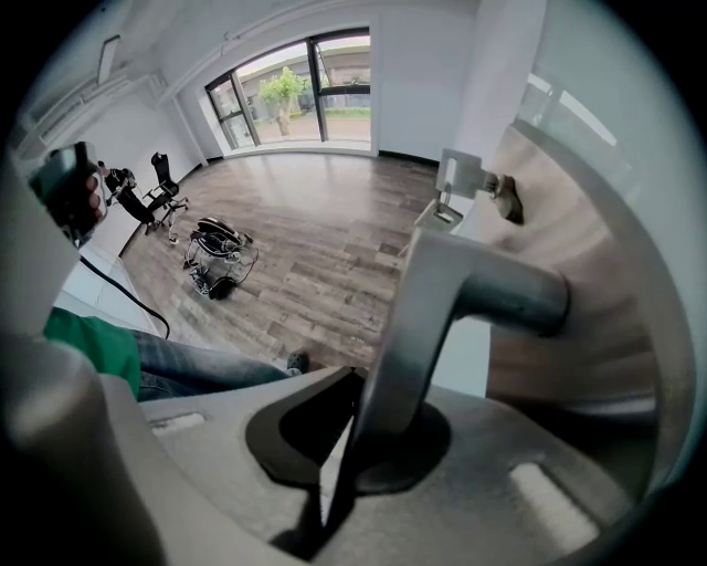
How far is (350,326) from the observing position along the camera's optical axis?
1.045 m

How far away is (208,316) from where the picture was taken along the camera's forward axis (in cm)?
108.7

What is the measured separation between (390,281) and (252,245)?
127.5cm

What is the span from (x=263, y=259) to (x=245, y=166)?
8.021ft

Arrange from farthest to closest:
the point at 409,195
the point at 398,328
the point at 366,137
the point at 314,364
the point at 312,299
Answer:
the point at 366,137 > the point at 409,195 > the point at 312,299 > the point at 314,364 > the point at 398,328

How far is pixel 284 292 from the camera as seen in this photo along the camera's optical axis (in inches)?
46.04

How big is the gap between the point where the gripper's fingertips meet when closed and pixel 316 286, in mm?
1111

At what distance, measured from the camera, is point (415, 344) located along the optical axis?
0.063 metres

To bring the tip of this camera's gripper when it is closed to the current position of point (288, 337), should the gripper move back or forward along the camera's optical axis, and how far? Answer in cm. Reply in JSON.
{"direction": "forward", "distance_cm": 91.5}

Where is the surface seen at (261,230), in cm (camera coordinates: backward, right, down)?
(-147.9, -94.2, -52.0)

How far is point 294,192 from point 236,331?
1.561m

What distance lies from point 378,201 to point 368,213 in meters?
0.219

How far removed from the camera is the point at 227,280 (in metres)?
1.158

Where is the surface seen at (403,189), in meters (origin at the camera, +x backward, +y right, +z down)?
(-1.667, 0.513, -1.031)

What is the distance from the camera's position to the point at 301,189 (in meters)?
1.756

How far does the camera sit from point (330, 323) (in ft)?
3.476

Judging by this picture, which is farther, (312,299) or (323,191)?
(323,191)

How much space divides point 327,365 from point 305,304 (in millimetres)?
430

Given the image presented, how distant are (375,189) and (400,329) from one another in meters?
1.924

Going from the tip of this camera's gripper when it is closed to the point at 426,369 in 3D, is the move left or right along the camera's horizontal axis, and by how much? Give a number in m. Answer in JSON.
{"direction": "right", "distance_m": 0.036}

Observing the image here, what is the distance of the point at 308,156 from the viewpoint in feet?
7.242

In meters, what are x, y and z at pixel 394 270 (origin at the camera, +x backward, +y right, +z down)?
(-1.218, 0.280, -0.096)

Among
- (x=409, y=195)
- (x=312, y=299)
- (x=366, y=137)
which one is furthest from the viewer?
(x=366, y=137)

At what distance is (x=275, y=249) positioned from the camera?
135.8cm

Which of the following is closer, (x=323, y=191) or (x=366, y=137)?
(x=323, y=191)

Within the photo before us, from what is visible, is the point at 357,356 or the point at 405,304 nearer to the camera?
the point at 405,304

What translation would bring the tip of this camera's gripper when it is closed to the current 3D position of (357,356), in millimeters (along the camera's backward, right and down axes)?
(-857, 9, 389)
